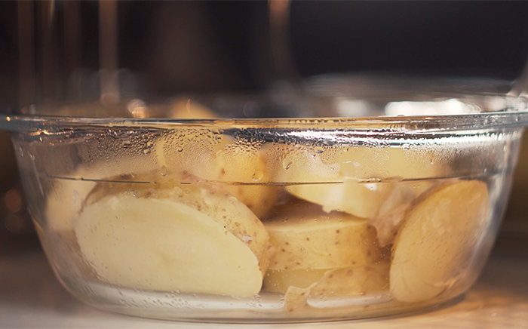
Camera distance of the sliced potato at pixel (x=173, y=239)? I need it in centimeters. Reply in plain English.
31.1 cm.
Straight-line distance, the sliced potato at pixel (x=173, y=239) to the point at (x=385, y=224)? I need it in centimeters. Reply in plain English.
About 7.7 cm apart.
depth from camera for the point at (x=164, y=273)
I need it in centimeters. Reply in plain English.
Depth: 31.7 cm.
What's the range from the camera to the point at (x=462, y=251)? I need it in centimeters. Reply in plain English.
34.0 cm, roughly.
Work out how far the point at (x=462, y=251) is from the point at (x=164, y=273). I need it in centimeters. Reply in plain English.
The distance is about 11.7 cm.
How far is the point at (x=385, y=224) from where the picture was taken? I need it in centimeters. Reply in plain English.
I'd estimate 31.5 cm.
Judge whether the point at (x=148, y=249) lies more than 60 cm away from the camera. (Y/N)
N
